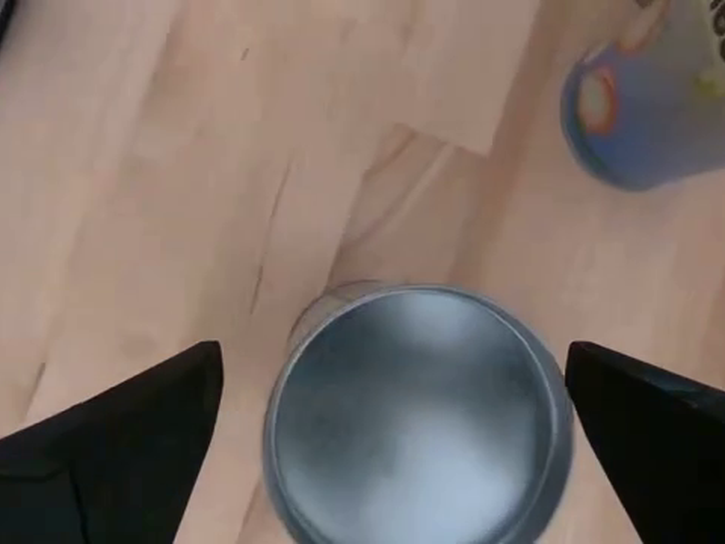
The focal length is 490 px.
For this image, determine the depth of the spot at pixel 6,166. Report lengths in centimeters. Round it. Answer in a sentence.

The spot at pixel 6,166 lies at roughly 18 centimeters from the camera.

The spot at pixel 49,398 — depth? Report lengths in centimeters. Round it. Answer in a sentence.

From where the picture was taken, the spot at pixel 49,398 is about 18 centimeters away.

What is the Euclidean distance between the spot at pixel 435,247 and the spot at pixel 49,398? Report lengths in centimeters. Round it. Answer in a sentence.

A straight line from the spot at pixel 435,247 to the spot at pixel 49,398 would be 16 centimeters long.

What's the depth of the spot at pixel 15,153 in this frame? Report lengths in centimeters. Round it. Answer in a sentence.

Relative to the camera, the spot at pixel 15,153 sits at a depth of 18 centimeters.

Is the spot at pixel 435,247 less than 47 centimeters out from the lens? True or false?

True.

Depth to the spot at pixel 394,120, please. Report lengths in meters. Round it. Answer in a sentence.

The depth of the spot at pixel 394,120 is 0.20 meters.

